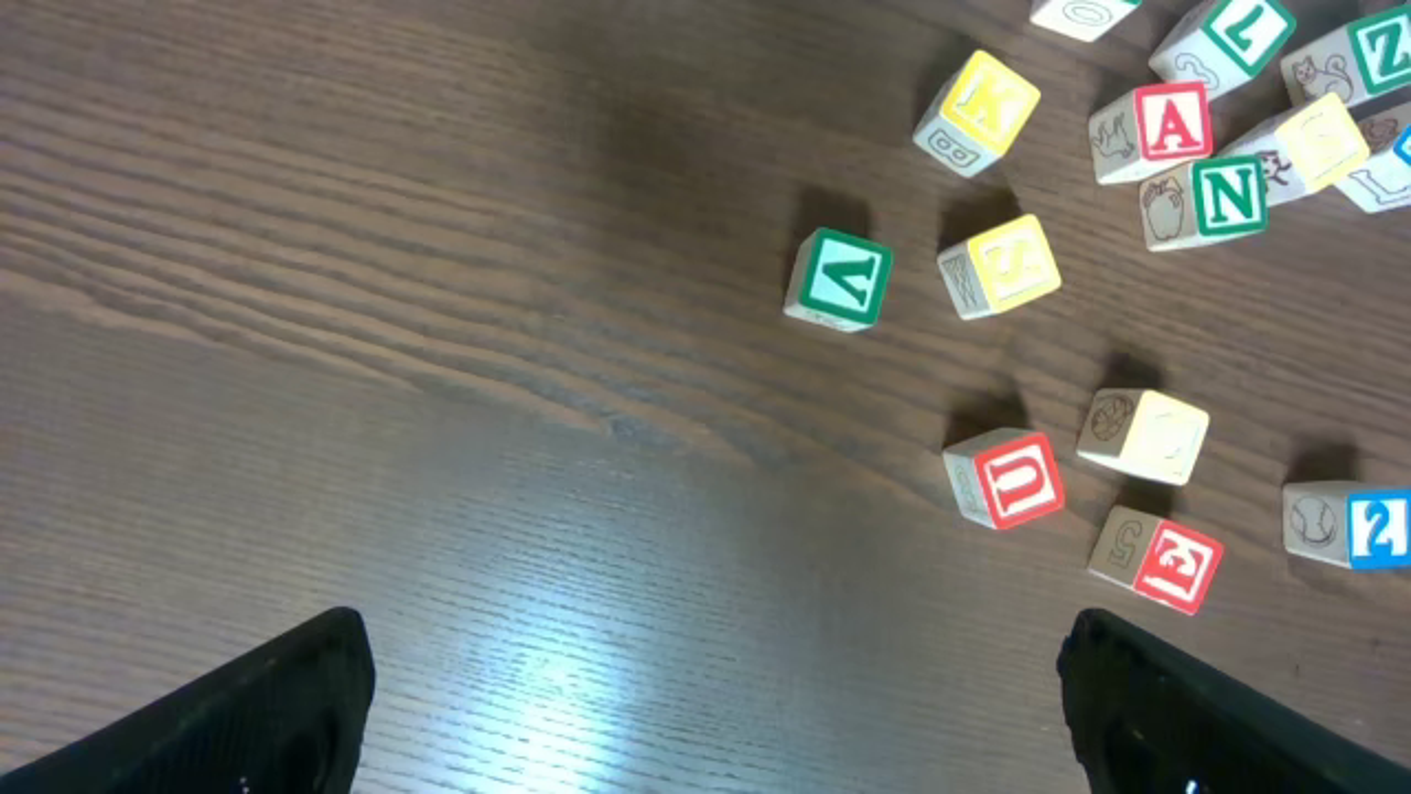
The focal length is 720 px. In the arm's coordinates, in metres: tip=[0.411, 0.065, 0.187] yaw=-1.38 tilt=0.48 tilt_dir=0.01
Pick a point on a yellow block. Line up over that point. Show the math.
Yellow block: pixel (993, 100)
Where the gripper would land: (662, 491)
Offset right in the picture ≈ 0.121 m
Offset up in the picture ≈ 0.150 m
Picture right, in the arm's axes = (cos(yaw), sin(yaw)) = (cos(-1.38), sin(-1.38)) = (0.190, -0.982)
Picture up, in the arm's axes = (-sin(yaw), cos(yaw)) = (0.982, 0.190)
Move = offset right * picture right + offset up * picture up = 0.121 * (0.190, -0.982) + 0.150 * (0.982, 0.190) = (0.170, -0.090) m
Goal = tip + move = (0.411, 0.065) + (0.170, -0.090) = (0.581, -0.025) m
Length of the move = sqrt(0.170^2 + (-0.090)^2) = 0.192 m
Lined up to begin with (within 0.02 m)? 0.192 >= 0.02, so no
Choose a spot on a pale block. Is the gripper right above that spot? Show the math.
Pale block: pixel (841, 276)
Where the gripper would land: (662, 491)
Offset right in the picture ≈ 0.064 m
Offset up in the picture ≈ 0.082 m
Picture right, in the arm's axes = (cos(yaw), sin(yaw)) = (cos(-1.38), sin(-1.38)) = (0.190, -0.982)
Picture up, in the arm's axes = (-sin(yaw), cos(yaw)) = (0.982, 0.190)
Move = offset right * picture right + offset up * picture up = 0.064 * (0.190, -0.982) + 0.082 * (0.982, 0.190) = (0.093, -0.047) m
Goal = tip + move = (0.411, 0.065) + (0.093, -0.047) = (0.504, 0.018) m
Length of the move = sqrt(0.093^2 + (-0.047)^2) = 0.104 m
Lined up (within 0.02 m)? 0.104 >= 0.02, so no
